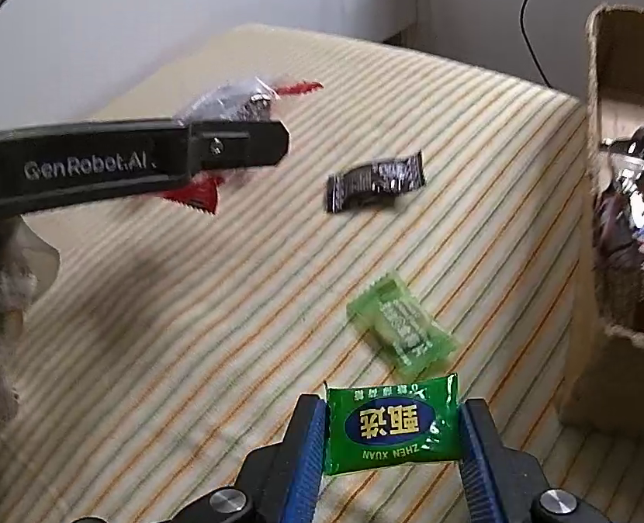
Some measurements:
Depth of the black packet @ x=376, y=181 from the viewer?
a) 435 millimetres
b) 125 millimetres
c) 233 millimetres
c) 233 millimetres
ok so the pale green sweet @ x=401, y=324 and the green candy packet @ x=392, y=431, which one is further away from the camera in this shot
a) the green candy packet
b) the pale green sweet
b) the pale green sweet
Estimate the camera's range to pixel x=260, y=278.
a) 382 millimetres
b) 663 millimetres
c) 220 millimetres
c) 220 millimetres
Could you estimate how much farther pixel x=146, y=278 is from the camera than pixel x=620, y=252?
a) 123 millimetres
b) 66 millimetres
c) 230 millimetres
a) 123 millimetres
Is pixel x=377, y=321 nearer to the point the photo was taken from than pixel x=232, y=141?
a) Yes
b) No
b) No
